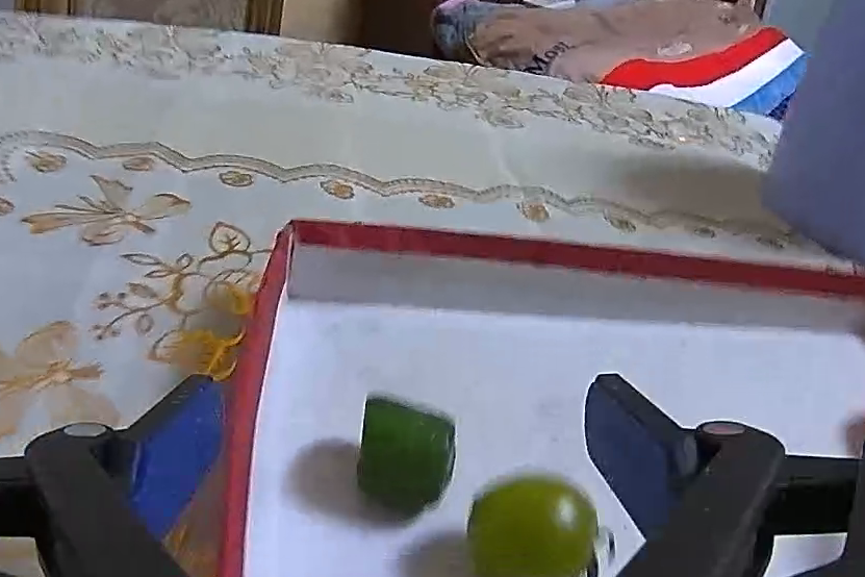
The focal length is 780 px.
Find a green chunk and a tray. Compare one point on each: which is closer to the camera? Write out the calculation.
Green chunk: pixel (404, 465), depth: about 20.5 cm
Tray: pixel (497, 333), depth: about 30.8 cm
Compare the depths: 20.5 < 30.8
Closer to the camera: green chunk
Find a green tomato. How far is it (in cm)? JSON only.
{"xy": [531, 530], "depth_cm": 18.6}
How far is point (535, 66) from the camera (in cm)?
110.9
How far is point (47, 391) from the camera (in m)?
0.23
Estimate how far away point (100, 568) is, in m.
0.07
